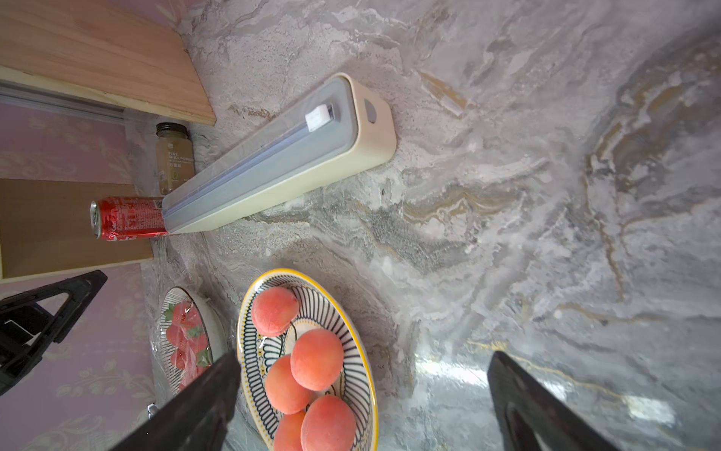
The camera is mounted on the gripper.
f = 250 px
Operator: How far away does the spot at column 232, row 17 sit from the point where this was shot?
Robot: Estimated at 34.8 centimeters.
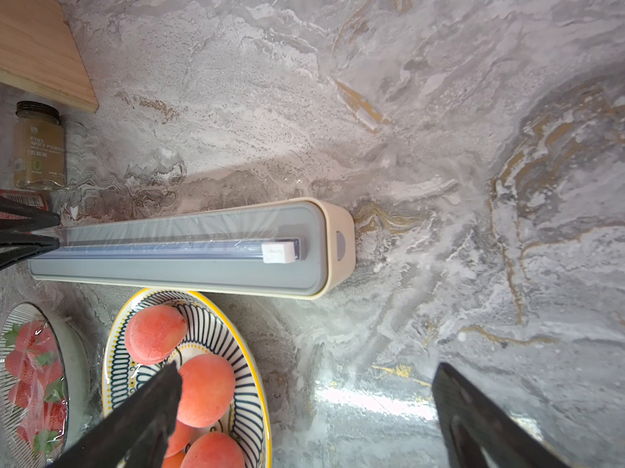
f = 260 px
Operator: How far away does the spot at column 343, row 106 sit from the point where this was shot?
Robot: Estimated at 19.9 centimeters.
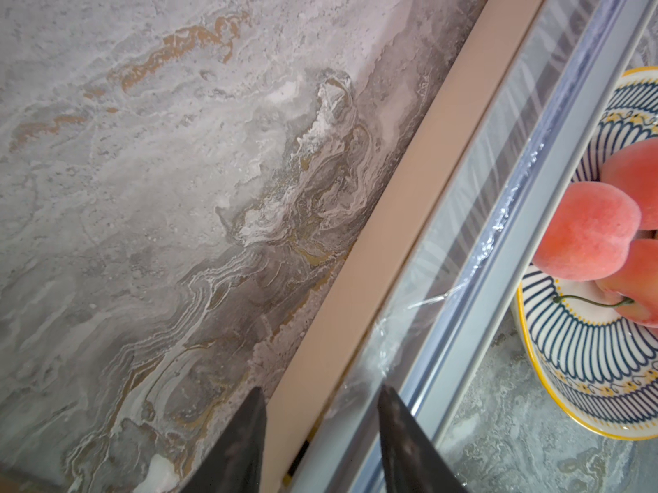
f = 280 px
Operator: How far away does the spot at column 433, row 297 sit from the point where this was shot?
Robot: Estimated at 10.5 centimeters.
